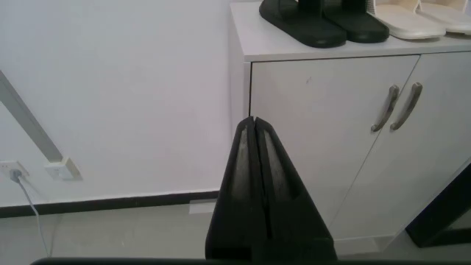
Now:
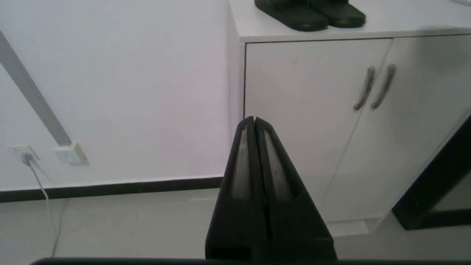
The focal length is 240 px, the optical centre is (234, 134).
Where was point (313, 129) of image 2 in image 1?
[324, 153]
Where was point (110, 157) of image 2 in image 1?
[104, 172]
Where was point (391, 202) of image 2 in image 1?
[405, 221]
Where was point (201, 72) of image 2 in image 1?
[200, 84]
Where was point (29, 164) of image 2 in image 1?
[18, 180]
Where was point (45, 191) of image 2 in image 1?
[34, 207]
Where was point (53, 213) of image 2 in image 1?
[44, 230]
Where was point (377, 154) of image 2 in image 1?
[393, 176]
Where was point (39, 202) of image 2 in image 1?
[31, 217]
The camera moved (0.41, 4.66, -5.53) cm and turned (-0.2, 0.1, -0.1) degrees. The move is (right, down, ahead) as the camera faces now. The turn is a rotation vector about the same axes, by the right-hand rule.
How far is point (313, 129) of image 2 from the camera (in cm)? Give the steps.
Same point in image 1: (324, 153)
Lens distortion: small
With the camera's turn undone = (324, 153) rotated by (0.2, -0.1, 0.1) degrees = (323, 152)
Shift in y = 152 - 129 = 23 px
Pixels from centre = 152 - 134 = 18 px
Depth = (focal length · move down - pixels from centre · move ahead) / shift = (240 · 4.66 - 18 · (-5.53)) / 23 = (1118.4 - (-99.54)) / 23 = 1217.94 / 23 = 53.0 cm
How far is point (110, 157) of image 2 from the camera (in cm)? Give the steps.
Same point in image 1: (104, 172)
Lens distortion: small
With the camera's turn undone = (104, 172) rotated by (0.2, -0.1, 0.1) degrees = (103, 171)
Shift in y = 171 - 157 = 14 px
Pixels from centre = 171 - 134 = 37 px
Depth = (focal length · move down - pixels from centre · move ahead) / shift = (240 · 4.66 - 37 · (-5.53)) / 14 = (1118.4 - (-204.61)) / 14 = 1323.01 / 14 = 94.5 cm
